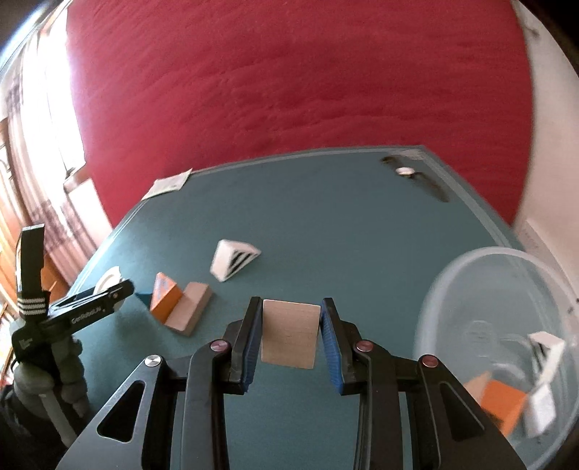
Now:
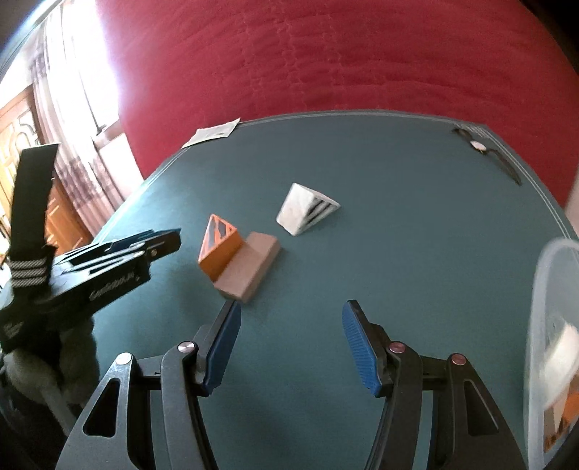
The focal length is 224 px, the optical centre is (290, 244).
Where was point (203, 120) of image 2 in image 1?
[160, 170]
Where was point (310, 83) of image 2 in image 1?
[252, 131]
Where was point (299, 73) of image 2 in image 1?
[241, 122]
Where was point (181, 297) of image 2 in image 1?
[143, 334]
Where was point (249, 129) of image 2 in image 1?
[200, 179]
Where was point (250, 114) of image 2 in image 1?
[201, 163]
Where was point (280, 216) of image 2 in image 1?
[212, 267]
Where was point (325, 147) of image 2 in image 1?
[258, 197]
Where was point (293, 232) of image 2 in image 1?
[221, 279]
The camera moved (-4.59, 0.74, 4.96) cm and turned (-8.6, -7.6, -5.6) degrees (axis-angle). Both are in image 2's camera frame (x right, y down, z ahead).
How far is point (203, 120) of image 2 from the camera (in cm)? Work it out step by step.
Same point in image 1: (160, 170)
Lens distortion: too large to triangulate
Depth ~ 54.3 cm
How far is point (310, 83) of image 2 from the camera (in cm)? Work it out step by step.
Same point in image 1: (252, 131)
Lens distortion: too large to triangulate
Depth ~ 41.5 cm
